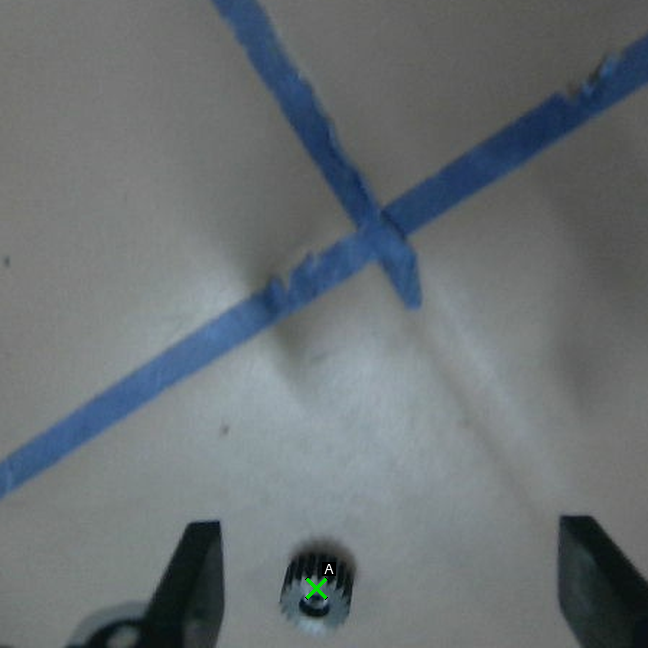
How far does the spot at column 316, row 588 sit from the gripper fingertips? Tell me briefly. 5.4 centimetres from the fingertips.
